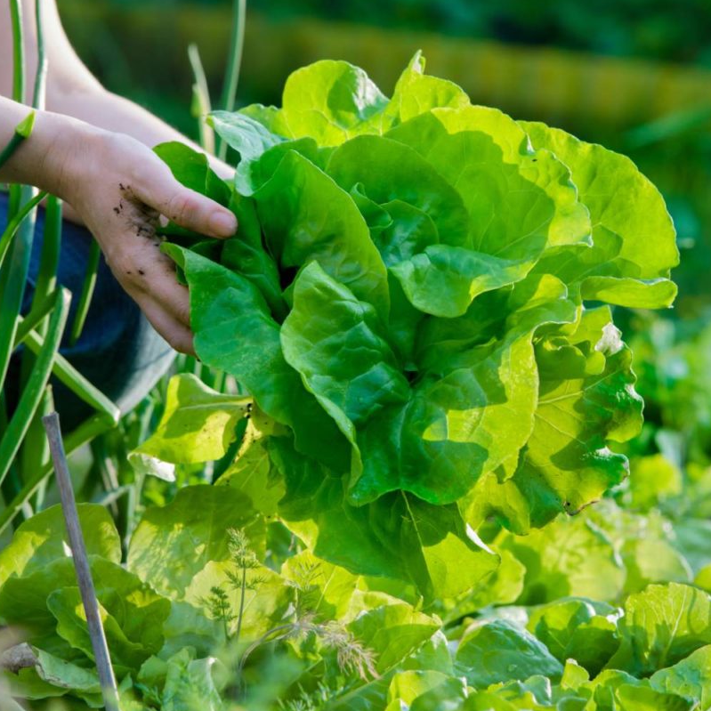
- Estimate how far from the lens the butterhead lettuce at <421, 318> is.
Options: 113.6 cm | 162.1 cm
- 113.6 cm
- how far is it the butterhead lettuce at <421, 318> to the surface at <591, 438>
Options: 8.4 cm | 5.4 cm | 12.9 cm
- 12.9 cm
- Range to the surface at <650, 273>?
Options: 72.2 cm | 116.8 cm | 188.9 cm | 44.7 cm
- 116.8 cm
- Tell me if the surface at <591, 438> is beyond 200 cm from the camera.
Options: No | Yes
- No
